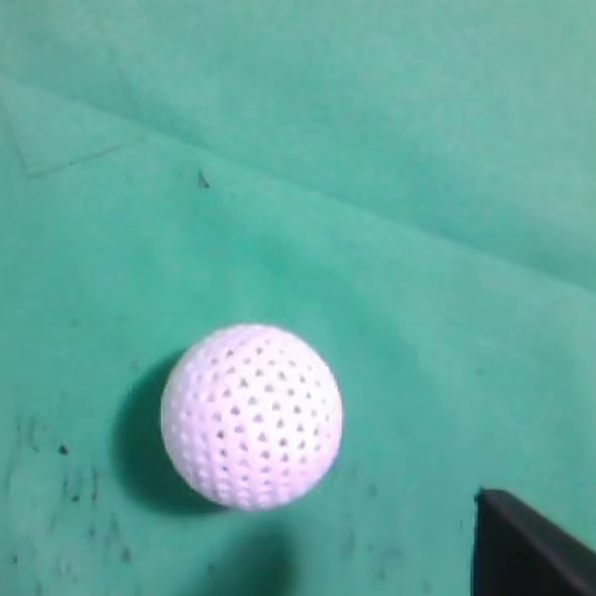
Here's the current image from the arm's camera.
After a 10 mm push forward along its pointing axis, is the end effector still shy of the ball? (yes/no)
=> Yes.
How far sideways must you move the gripper to be aligned with the ball in millimeters? No need to be exact.
=> Right by 8 mm.
